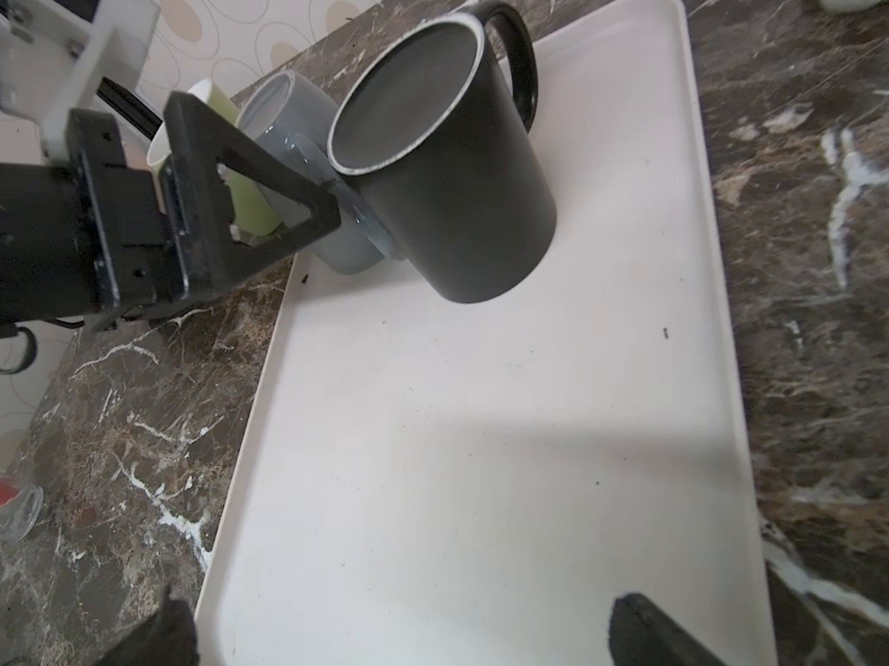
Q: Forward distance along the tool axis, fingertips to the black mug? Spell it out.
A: twelve centimetres
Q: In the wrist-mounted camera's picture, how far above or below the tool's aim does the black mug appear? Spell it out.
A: nine centimetres up
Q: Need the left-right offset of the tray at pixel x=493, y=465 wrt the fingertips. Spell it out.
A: four centimetres right
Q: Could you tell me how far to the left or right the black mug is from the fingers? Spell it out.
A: one centimetre right
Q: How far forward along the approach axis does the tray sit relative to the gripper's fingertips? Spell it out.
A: ten centimetres
